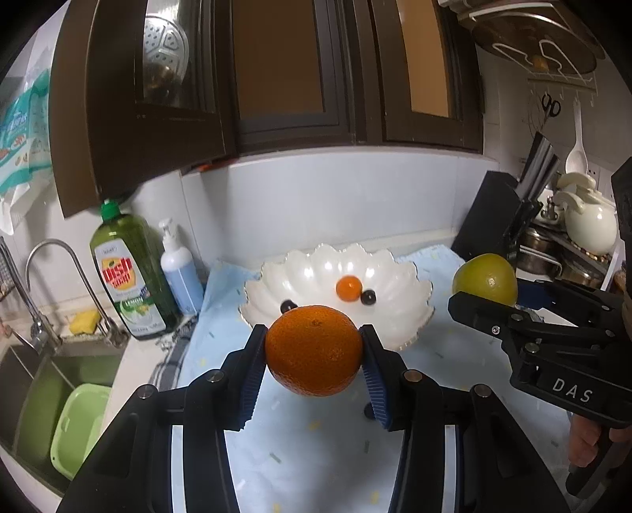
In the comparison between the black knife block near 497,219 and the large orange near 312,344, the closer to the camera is the large orange.
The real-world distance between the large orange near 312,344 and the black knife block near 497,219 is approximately 0.481 m.
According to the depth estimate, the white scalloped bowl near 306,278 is 0.456 m from the camera.
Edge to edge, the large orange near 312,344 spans 0.043 m.
